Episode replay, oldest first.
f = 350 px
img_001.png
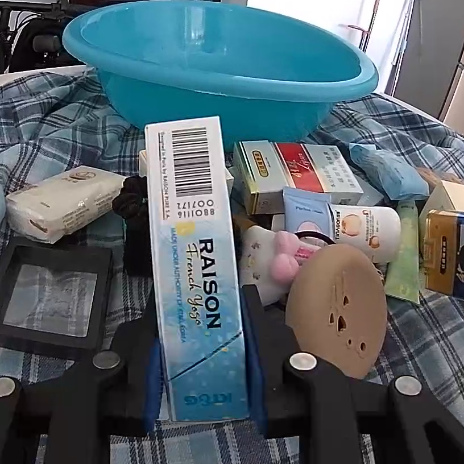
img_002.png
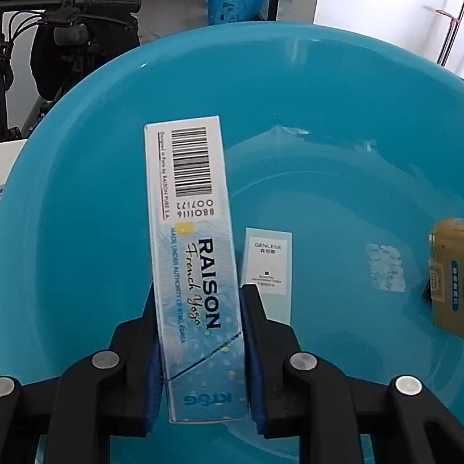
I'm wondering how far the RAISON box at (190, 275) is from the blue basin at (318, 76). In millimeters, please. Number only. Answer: 215
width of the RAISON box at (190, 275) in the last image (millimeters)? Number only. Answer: 22
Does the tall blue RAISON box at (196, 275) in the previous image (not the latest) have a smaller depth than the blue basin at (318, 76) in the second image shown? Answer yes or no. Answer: yes
